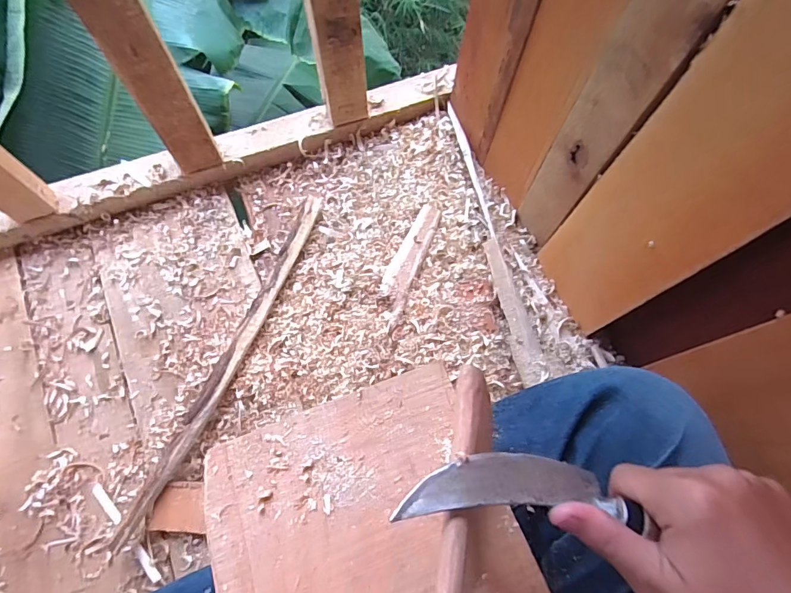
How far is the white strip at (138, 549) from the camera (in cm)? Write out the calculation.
Endpoints: (94, 484), (159, 583)
Actual size ~ 12.3 cm
Size in the image = sqrt((159 - 94)**2 + (583 - 484)**2) = 118 px
Focal length ~ 440 px
Distance = focal length * actual size / size in the image = 440 * 12.3 / 118 = 45.9 cm
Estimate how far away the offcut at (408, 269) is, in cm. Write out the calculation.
Endpoints: (437, 208), (387, 332)
Actual size ~ 16.8 cm
Size in the image = sqrt((437 - 387)**2 + (332 - 208)**2) = 134 px
Distance = focal length * actual size / size in the image = 440 * 16.8 / 134 = 55.2 cm
